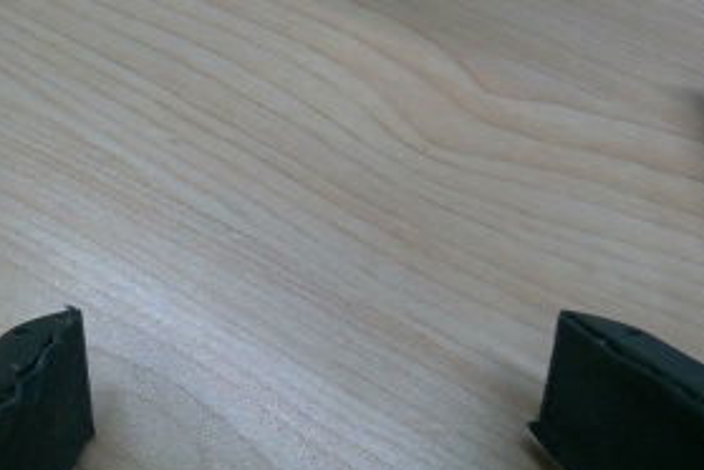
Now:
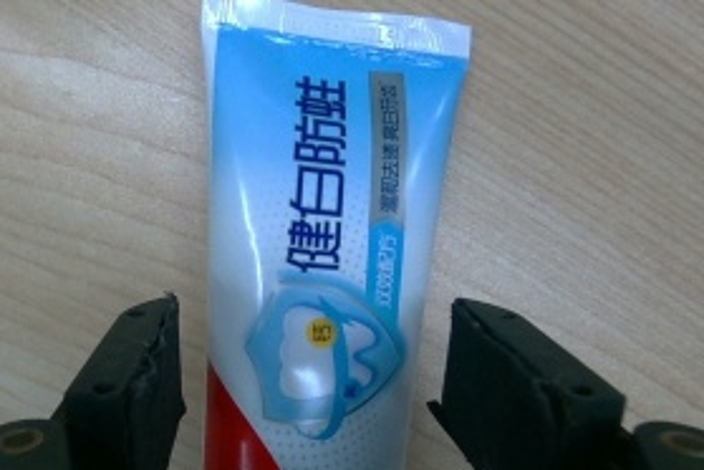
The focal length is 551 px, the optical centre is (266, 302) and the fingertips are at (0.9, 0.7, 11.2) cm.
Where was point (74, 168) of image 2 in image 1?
[580, 179]
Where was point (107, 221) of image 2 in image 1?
[623, 223]
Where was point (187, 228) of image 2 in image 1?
out of view
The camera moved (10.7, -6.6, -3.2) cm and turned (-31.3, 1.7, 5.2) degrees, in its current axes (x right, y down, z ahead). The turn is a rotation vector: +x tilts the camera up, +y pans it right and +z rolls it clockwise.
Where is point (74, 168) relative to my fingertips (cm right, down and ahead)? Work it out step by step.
In image 1: (580, 179)
Lens distortion: small
Corrected for the turn = (580, 179) rotated by (31.3, -1.7, -5.2) degrees = (636, -264)
Parallax in x = 636 - 74 = 562 px
Pixels from centre = 636 - 266 = 370 px
Depth = (focal length × move right - pixels from centre × move ahead) / parallax = (551 × 10.7 - 370 × (-3.2)) / 562 = (5895.7 - (-1184)) / 562 = 7079.7 / 562 = 12.6 cm
Right of the camera = (x - centre x) × depth / focal length = (74 - 266) × 12.6 / 551 = -4.4 cm
Down from the camera = (y - centre y) × depth / focal length = (168 - 302) × 12.6 / 551 = -3.1 cm
Offset = (right, down, depth) - fingertips = (-4.4, -3.1, 12.6) - (0.9, 0.7, 11.2) = (-5.3, -3.8, 1.4) cm
Between the fingers? no
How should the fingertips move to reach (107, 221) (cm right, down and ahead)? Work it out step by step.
In image 1: (623, 223)
Lens distortion: small
Corrected for the turn = (623, 223) rotated by (31.3, -1.7, -5.2) degrees = (676, -191)
Parallax in x = 676 - 107 = 569 px
Pixels from centre = 676 - 266 = 410 px
Depth = (focal length × move right - pixels from centre × move ahead) / parallax = (551 × 10.7 - 410 × (-3.2)) / 569 = (5895.7 - (-1312)) / 569 = 7207.7 / 569 = 12.7 cm
Right of the camera = (x - centre x) × depth / focal length = (107 - 266) × 12.7 / 551 = -3.7 cm
Down from the camera = (y - centre y) × depth / focal length = (221 - 302) × 12.7 / 551 = -1.9 cm
Offset = (right, down, depth) - fingertips = (-3.7, -1.9, 12.7) - (0.9, 0.7, 11.2) = (-4.6, -2.6, 1.5) cm
Between the fingers? no
